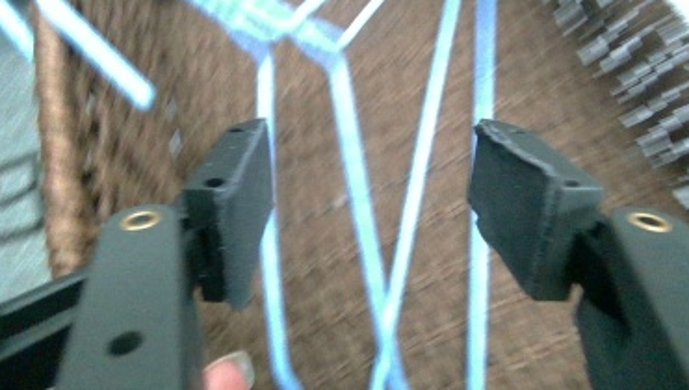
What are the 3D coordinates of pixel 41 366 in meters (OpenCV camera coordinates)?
(-0.048, 0.027, 0.064)

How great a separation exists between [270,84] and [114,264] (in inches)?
7.37

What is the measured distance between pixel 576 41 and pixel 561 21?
1.7cm

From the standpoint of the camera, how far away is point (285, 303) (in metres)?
0.19

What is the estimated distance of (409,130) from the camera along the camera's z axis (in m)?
0.23

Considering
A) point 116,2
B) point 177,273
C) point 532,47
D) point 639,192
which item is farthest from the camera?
point 532,47

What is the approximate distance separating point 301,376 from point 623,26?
0.807ft

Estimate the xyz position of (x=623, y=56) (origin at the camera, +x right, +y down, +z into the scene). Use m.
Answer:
(0.157, -0.078, 0.224)

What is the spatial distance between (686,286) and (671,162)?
201 mm

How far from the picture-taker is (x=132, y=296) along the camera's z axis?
0.06 metres

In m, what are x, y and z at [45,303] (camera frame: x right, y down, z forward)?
(-0.050, 0.018, 0.067)

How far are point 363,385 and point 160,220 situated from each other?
0.14 m

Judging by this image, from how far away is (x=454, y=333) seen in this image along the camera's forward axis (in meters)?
0.19

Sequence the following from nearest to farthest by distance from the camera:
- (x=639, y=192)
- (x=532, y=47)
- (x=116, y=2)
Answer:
(x=116, y=2)
(x=639, y=192)
(x=532, y=47)

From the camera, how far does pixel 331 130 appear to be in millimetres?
224

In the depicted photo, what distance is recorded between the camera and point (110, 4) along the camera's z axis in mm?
170

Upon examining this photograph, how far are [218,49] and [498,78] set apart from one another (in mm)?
169

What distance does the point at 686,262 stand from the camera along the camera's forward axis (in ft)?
0.21

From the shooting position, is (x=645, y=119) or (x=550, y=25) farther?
(x=550, y=25)

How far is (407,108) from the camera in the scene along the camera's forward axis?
0.23 m

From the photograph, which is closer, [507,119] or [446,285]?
[446,285]

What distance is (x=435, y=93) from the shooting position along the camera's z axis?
0.763 feet

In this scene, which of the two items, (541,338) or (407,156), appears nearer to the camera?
(541,338)
